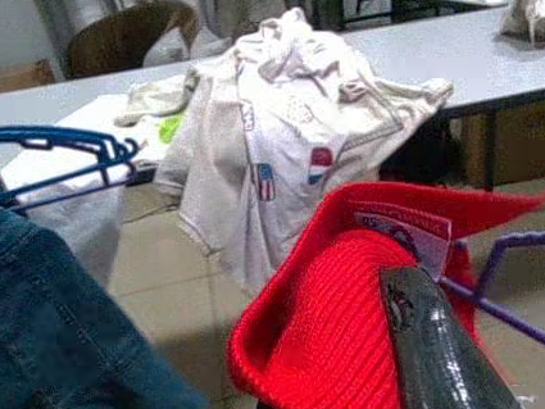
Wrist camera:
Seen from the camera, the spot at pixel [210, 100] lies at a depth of 0.71 m.
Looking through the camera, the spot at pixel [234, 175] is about 0.69 m away.
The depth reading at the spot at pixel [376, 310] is 0.07 m.
